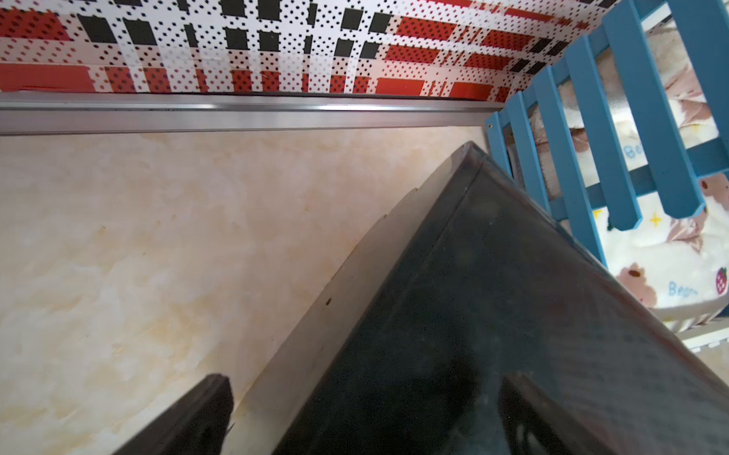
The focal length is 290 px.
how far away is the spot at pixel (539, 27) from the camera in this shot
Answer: Roughly 347 mm
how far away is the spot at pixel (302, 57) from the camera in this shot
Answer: Roughly 319 mm
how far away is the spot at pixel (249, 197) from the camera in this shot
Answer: Roughly 279 mm
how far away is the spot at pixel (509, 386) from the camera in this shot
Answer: Roughly 89 mm
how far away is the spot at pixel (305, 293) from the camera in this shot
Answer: Roughly 272 mm
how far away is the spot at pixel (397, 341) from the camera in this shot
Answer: Roughly 95 mm
